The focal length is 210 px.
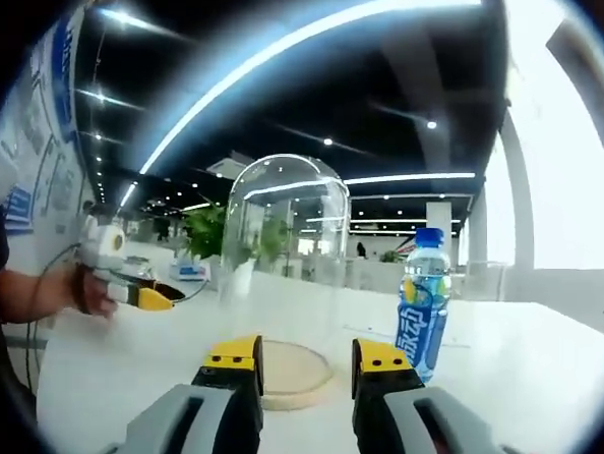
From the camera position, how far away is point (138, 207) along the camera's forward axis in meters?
4.42

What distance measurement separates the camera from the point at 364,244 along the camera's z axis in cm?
490.9

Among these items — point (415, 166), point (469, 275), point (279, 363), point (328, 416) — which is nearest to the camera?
point (328, 416)

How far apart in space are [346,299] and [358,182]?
3.79m

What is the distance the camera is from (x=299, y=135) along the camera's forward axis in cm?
328.3

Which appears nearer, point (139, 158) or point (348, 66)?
point (348, 66)

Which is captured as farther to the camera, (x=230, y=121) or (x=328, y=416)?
(x=230, y=121)

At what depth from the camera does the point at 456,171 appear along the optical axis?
331.8cm

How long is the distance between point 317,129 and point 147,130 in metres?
3.00

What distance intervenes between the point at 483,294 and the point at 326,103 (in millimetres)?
2907

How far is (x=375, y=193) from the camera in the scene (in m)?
4.84

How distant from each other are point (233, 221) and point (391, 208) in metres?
5.24

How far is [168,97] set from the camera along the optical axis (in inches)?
86.58

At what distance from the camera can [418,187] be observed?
13.893 feet

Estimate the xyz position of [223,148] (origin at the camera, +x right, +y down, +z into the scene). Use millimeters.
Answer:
(-1481, -1483, 3666)

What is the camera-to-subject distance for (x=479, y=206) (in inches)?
135.02

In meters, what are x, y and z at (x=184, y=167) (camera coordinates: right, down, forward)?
(-2.670, -1.366, 4.248)

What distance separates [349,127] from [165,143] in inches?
126.31

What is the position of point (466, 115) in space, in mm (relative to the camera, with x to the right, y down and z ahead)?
(2292, -1608, 2070)

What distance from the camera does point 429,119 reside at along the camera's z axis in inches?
94.75

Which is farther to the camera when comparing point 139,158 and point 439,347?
point 139,158

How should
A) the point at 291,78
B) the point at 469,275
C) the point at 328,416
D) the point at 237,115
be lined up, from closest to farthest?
1. the point at 328,416
2. the point at 469,275
3. the point at 291,78
4. the point at 237,115

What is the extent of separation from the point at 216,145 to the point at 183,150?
2.525 feet
